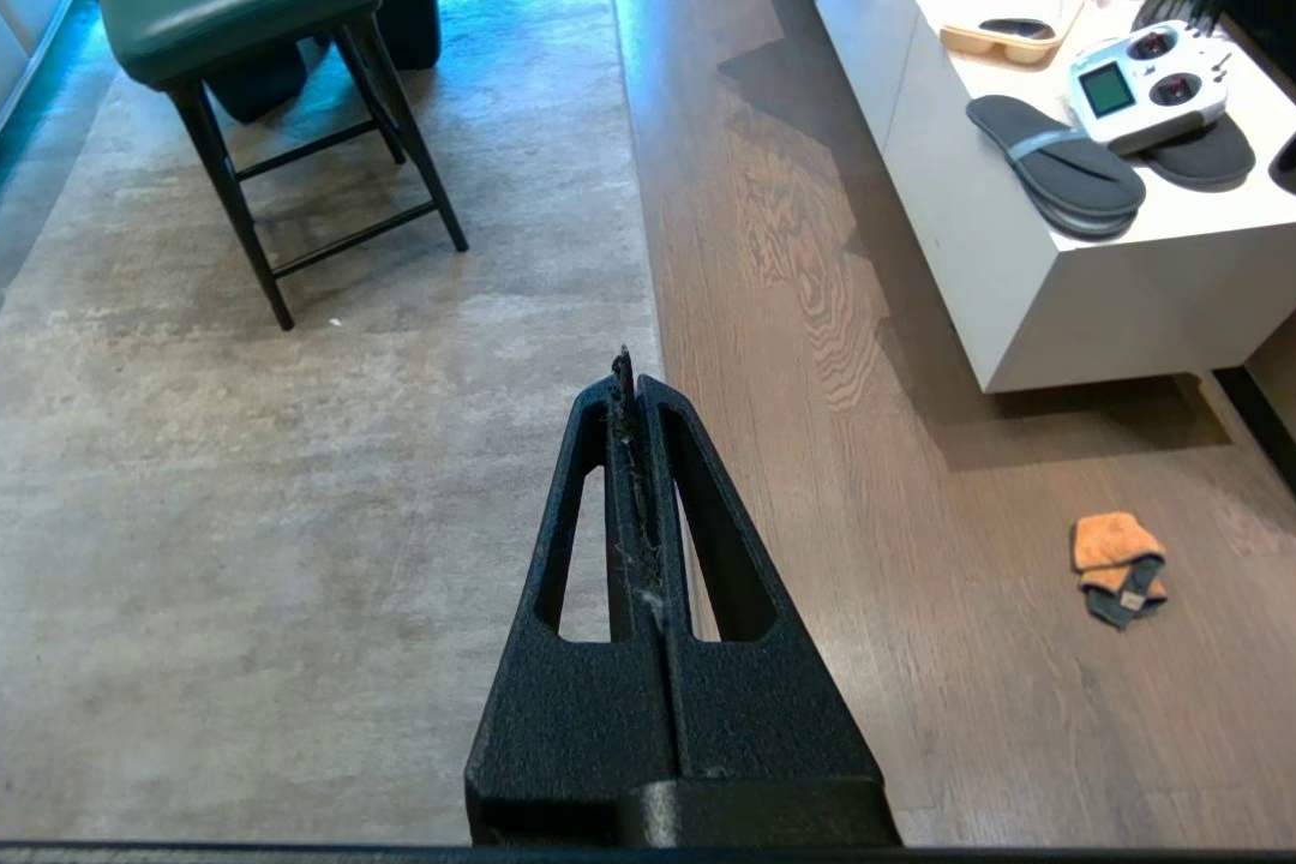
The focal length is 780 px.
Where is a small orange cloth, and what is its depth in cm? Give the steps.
Pixel: (1115, 541)
Opposite edges: (1077, 571), (1139, 526)
Span in the image = √((1139 - 1077)² + (571 - 526)²) = 77 px
Real span ≈ 11.0 cm
Depth = focal length · real span / span in the image = 780 · 11.0 / 77 = 111.4 cm
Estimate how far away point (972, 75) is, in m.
1.143
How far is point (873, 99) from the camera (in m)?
1.539
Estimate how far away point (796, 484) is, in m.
1.265
